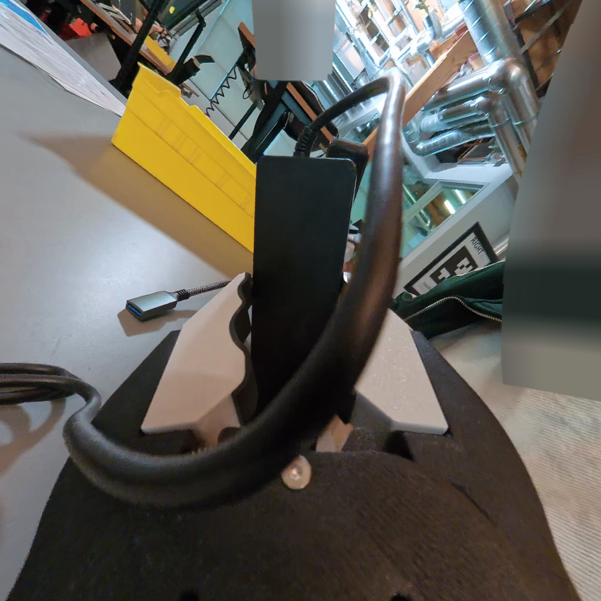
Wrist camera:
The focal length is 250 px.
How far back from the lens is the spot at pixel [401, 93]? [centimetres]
8.6
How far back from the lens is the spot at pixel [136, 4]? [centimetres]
260.8
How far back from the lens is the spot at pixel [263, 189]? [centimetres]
12.1
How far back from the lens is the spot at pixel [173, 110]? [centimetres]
32.3
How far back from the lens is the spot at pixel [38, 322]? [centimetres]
12.8
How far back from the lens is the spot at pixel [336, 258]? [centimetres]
12.4
